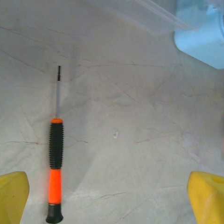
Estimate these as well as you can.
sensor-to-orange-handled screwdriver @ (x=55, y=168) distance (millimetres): 166
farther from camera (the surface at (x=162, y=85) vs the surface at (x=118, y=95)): surface at (x=162, y=85)
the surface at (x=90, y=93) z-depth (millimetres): 198
